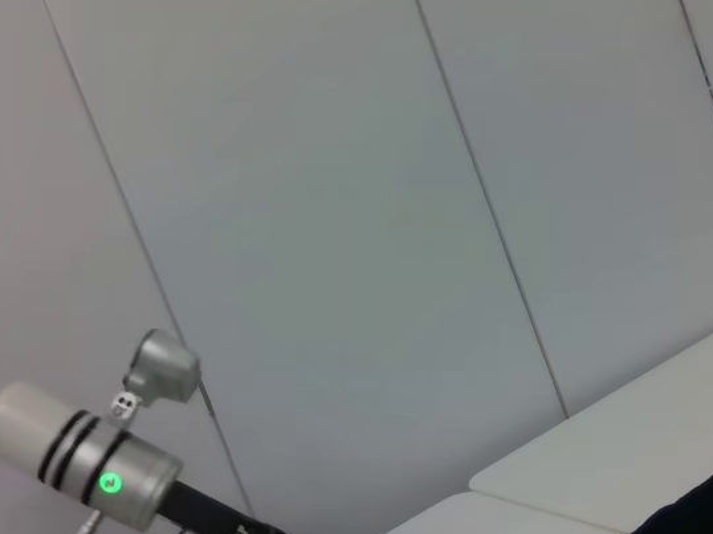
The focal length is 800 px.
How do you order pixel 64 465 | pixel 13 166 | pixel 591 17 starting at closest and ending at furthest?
1. pixel 64 465
2. pixel 13 166
3. pixel 591 17

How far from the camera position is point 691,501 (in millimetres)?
644

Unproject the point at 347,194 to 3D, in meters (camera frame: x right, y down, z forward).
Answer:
(-0.010, -0.082, 0.900)

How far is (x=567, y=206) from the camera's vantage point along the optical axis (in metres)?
1.001

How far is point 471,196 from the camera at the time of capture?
3.130ft

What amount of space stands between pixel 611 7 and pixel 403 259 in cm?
44.4

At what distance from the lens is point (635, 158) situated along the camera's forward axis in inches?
40.96

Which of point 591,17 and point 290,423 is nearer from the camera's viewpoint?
point 290,423

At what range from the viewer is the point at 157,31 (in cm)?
83.6

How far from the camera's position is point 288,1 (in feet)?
2.909

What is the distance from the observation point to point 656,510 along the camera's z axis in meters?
0.661

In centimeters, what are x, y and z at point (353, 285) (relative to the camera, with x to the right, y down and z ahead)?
(-0.4, 2.1, 89.7)

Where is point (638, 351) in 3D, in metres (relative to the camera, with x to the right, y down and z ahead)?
(0.364, 0.110, 1.029)

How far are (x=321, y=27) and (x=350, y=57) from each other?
1.79 inches

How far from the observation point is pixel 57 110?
79.8 centimetres

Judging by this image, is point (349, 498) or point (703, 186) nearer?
point (349, 498)

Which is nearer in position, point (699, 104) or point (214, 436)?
point (214, 436)

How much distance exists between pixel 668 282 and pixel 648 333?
0.074 metres

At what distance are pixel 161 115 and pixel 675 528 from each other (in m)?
0.610

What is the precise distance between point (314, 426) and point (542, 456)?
0.252 metres

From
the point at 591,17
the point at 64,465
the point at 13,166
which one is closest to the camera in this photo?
the point at 64,465

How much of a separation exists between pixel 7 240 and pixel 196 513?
0.352 metres

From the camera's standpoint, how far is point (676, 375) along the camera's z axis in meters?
0.962
